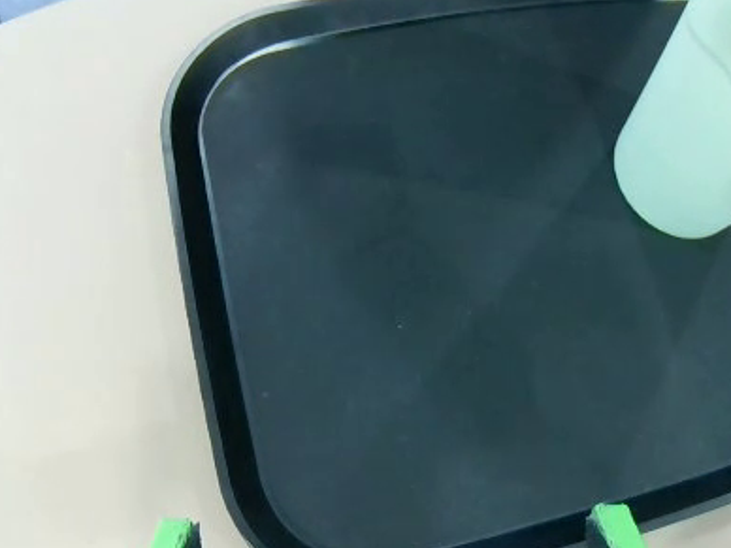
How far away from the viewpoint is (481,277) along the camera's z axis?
284 mm

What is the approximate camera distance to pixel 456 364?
0.274 m

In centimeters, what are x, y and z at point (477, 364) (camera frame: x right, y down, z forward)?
(4.6, 3.7, 27.4)

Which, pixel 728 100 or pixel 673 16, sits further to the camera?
pixel 673 16

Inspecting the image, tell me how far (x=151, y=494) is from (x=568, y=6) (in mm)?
306

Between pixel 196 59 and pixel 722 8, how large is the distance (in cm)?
22.5

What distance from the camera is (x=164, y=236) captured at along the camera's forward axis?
0.966ft

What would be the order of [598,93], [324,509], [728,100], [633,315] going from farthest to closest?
[598,93] > [633,315] > [324,509] > [728,100]

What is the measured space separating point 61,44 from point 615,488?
0.346 metres

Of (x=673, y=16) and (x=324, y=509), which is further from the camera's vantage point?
(x=673, y=16)

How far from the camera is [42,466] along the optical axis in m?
0.266

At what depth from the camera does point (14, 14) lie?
140.6 cm

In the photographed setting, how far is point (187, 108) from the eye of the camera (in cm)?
30.0

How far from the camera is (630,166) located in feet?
0.914

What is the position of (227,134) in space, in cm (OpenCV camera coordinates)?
(-6.3, -6.4, 30.4)

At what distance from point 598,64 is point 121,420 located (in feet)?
0.909

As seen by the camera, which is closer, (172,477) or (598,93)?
(172,477)

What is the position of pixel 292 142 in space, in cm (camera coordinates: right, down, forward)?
(-3.3, -5.9, 30.2)

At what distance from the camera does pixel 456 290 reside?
0.927ft

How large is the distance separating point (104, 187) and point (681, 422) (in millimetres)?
279

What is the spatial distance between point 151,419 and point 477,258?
0.153m

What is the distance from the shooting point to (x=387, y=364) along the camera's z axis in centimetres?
27.4

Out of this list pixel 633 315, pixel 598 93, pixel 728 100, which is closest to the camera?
pixel 728 100
